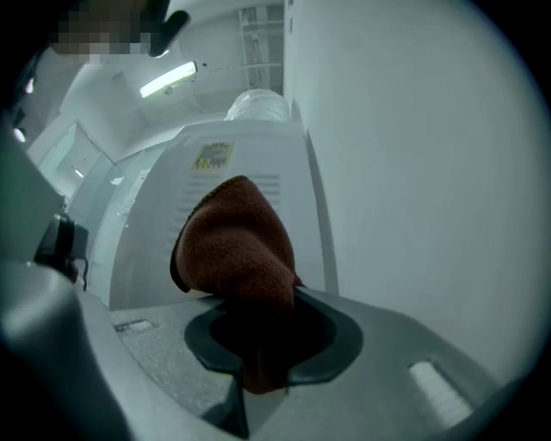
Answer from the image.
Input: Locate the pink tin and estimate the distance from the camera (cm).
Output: Can't see any pink tin.
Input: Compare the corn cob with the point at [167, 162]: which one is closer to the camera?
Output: Not found.
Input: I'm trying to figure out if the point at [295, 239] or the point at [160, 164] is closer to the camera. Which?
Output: The point at [295, 239].
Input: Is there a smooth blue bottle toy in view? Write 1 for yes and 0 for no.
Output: 0
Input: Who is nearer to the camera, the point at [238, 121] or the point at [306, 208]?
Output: The point at [306, 208].
